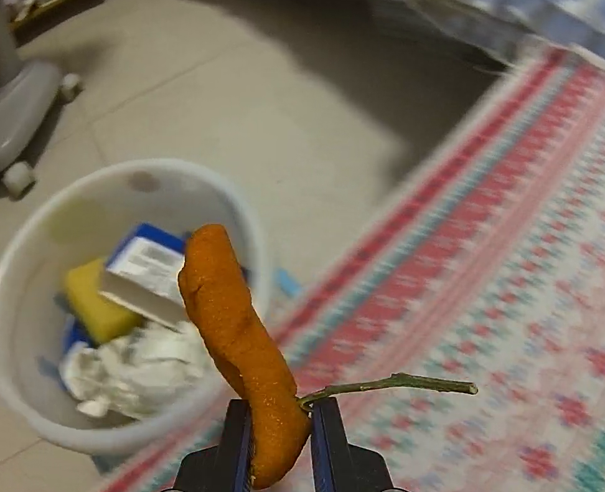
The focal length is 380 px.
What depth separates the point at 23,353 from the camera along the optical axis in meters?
0.221

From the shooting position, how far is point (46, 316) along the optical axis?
26.5cm

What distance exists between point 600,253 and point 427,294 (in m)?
0.106

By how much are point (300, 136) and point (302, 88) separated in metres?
0.150

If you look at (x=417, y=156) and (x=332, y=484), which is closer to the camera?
(x=332, y=484)

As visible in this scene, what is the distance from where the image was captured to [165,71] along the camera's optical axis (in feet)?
3.040

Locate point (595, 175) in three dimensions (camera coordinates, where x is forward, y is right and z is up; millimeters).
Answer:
(220, 182, 47)

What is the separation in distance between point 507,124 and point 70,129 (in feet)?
2.975

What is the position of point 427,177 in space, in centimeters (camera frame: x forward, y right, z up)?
(22.9, 6.9, 3.9)

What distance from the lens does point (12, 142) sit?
71.3 cm

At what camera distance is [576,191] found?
0.704 feet

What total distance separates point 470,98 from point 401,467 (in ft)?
2.565

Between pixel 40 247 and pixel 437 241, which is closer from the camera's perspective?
pixel 437 241

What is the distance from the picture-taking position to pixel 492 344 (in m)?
0.172

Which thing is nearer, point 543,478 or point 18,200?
point 543,478

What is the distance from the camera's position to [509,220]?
0.681ft

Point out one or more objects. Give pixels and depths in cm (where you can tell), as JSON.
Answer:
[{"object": "orange peel", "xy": [241, 342], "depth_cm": 11.5}, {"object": "white trash bin", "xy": [32, 268], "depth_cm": 25.8}, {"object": "green stem", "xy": [390, 384]}]

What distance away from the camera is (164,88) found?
885 millimetres
